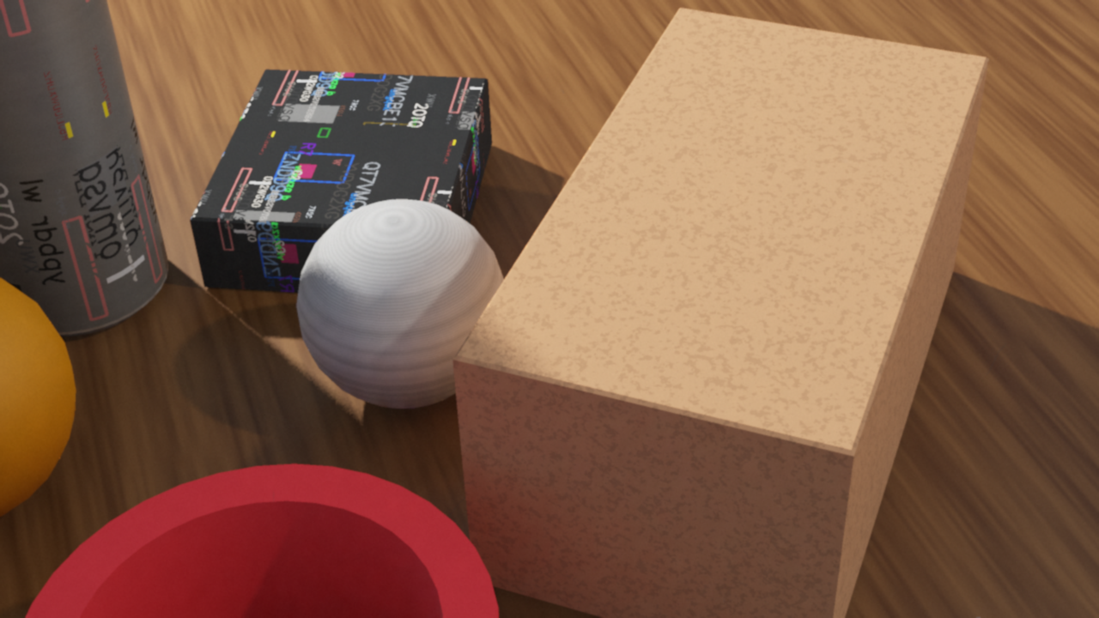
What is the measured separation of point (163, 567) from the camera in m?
0.351

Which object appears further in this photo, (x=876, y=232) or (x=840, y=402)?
(x=876, y=232)

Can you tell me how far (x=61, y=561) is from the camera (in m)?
0.404

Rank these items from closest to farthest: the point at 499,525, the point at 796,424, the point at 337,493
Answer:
the point at 796,424 < the point at 337,493 < the point at 499,525

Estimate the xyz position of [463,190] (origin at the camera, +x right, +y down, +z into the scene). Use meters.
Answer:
(-0.027, -0.037, 0.491)

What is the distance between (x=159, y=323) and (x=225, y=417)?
0.161 feet

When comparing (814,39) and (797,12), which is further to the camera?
(797,12)

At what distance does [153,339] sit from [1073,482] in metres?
0.261

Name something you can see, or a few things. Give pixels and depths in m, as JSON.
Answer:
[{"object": "ball", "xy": [395, 300], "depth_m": 0.405}]

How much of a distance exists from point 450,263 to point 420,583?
98 millimetres

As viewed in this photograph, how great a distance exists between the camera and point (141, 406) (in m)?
0.447

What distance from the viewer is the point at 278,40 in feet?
1.969

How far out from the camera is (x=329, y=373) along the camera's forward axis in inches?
16.66

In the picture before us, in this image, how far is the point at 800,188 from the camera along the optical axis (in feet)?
1.279

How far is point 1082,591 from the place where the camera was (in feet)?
1.267

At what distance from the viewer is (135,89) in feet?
1.892

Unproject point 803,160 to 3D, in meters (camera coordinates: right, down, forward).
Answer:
(0.064, -0.037, 0.399)

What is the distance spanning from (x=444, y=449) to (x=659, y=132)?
0.337 ft
